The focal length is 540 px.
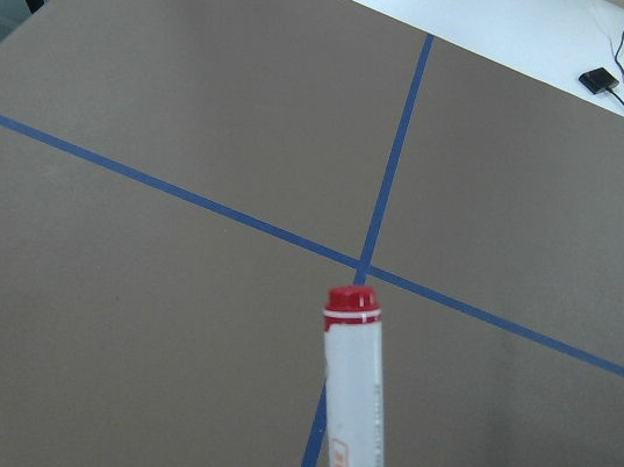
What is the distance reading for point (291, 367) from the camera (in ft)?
1.354

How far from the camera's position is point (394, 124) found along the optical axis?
59.5 centimetres

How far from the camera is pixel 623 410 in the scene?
0.465 m

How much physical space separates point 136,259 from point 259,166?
0.488ft

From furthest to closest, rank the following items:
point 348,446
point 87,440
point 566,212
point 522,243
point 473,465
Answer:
point 566,212 > point 522,243 > point 473,465 > point 87,440 > point 348,446

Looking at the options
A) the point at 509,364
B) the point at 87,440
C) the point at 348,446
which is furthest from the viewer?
the point at 509,364

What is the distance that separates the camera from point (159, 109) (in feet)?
1.713

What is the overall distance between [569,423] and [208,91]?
1.486ft

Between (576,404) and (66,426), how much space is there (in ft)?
1.304

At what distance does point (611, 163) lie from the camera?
25.79 inches

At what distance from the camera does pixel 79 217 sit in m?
0.438

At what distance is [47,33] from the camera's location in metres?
0.540

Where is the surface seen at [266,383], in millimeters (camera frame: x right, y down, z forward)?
(-33, 111, 401)

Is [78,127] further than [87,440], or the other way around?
[78,127]

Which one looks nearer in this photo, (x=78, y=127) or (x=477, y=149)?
(x=78, y=127)

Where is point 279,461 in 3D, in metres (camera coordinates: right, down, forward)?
(-0.022, 0.157, 0.374)

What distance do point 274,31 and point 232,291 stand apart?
1.138 feet

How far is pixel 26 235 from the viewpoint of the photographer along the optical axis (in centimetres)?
41.8

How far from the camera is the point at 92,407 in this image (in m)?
0.363

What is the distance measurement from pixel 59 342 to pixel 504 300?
374 millimetres

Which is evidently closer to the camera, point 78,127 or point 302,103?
point 78,127

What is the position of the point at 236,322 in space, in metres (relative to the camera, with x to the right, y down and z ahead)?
(-0.059, 0.069, 0.422)

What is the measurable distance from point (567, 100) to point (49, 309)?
65.6cm
